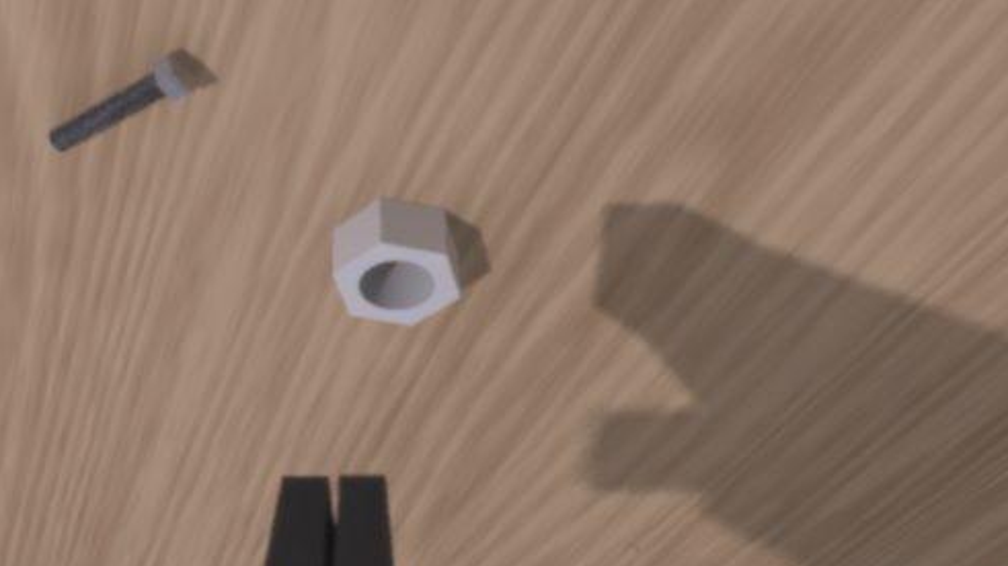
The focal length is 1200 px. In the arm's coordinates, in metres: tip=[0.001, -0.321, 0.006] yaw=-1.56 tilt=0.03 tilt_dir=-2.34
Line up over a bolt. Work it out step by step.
Bolt: at (128, 101)
Going straight down, the gripper lands at: (349, 90)
Gap right in the image ≈ -0.032 m
Gap up in the image ≈ 0.003 m
Image right, in the arm's axes = (cos(yaw), sin(yaw)) = (cos(-1.56), sin(-1.56)) = (0.011, -1.000)
Image up, in the arm's axes = (-sin(yaw), cos(yaw)) = (1.000, 0.011)
Move = gap right × image right + gap up × image up = -0.032 × (0.011, -1.000) + 0.003 × (1.000, 0.011) = (0.003, 0.032) m
Target = tip + move = (0.001, -0.321) + (0.003, 0.032) = (0.004, -0.289) m
Length of the move = √(0.003² + 0.032²) = 0.032 m
Lined up to begin with (within 0.02 m)? 0.032 ≥ 0.02, so no
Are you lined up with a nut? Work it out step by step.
Nut: at (395, 281)
Going straight down, the gripper lands at: (349, 90)
Gap right in the image ≈ 0.006 m
Gap up in the image ≈ -0.040 m
Image right, in the arm's axes = (cos(yaw), sin(yaw)) = (cos(-1.56), sin(-1.56)) = (0.011, -1.000)
Image up, in the arm's axes = (-sin(yaw), cos(yaw)) = (1.000, 0.011)
Move = gap right × image right + gap up × image up = 0.006 × (0.011, -1.000) + (-0.040) × (1.000, 0.011) = (-0.040, -0.006) m
Target = tip + move = (0.001, -0.321) + (-0.040, -0.006) = (-0.039, -0.327) m
Length of the move = √((-0.040)² + (-0.006)²) = 0.040 m
Lined up (within 0.02 m)? 0.040 ≥ 0.02, so no
